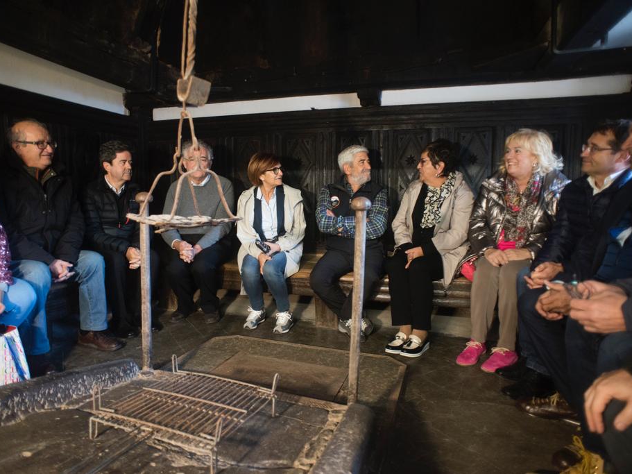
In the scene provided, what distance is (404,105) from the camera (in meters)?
4.28

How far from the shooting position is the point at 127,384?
2390mm

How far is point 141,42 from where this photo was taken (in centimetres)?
403

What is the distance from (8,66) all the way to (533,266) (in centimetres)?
440

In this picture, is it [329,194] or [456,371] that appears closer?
[456,371]

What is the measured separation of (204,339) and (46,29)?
269cm

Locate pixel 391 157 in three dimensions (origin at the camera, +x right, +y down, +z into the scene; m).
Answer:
(0.78, -0.83, 4.44)

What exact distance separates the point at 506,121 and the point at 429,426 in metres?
3.01

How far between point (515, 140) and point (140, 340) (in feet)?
11.1

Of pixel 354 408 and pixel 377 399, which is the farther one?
pixel 377 399

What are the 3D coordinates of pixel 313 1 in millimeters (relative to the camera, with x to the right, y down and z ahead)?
(-23, -2376, 4282)

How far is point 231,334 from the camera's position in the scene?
3.67 m

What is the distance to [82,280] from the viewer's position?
3.37m

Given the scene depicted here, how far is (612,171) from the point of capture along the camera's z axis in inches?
107

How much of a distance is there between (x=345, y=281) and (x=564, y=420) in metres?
1.82

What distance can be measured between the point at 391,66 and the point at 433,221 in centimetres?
157

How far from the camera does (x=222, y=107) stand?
16.0 ft

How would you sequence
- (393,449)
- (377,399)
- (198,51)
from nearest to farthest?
1. (393,449)
2. (377,399)
3. (198,51)

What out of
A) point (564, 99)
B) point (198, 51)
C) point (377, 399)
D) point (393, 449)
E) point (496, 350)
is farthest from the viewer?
point (198, 51)

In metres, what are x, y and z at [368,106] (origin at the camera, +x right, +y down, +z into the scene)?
(0.54, -1.35, 4.41)

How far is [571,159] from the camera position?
403 cm

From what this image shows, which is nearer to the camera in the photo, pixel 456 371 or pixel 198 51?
pixel 456 371

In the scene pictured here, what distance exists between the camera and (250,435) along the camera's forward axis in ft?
6.46
